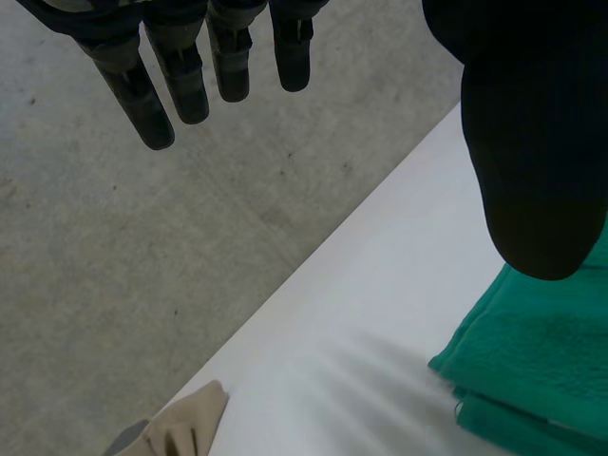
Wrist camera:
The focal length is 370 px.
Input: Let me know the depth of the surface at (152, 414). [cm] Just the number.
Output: 61.5
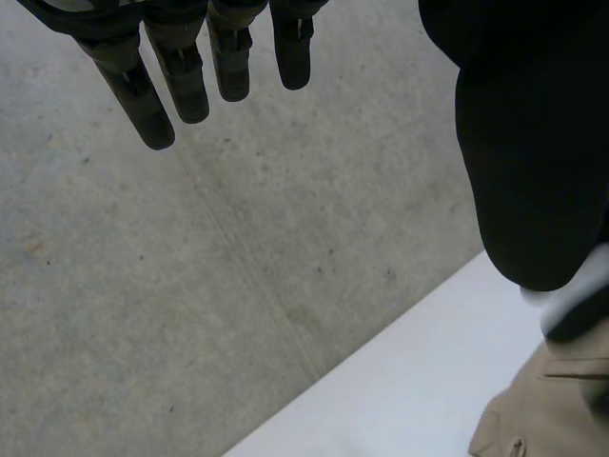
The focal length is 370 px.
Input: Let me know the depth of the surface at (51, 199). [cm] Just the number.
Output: 54.3
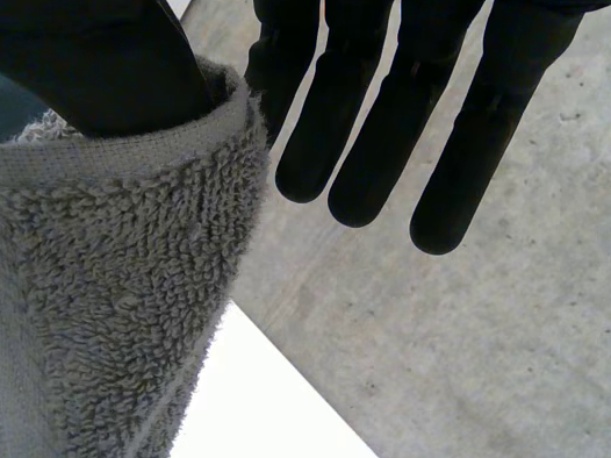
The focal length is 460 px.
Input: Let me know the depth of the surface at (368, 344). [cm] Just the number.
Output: 74.4
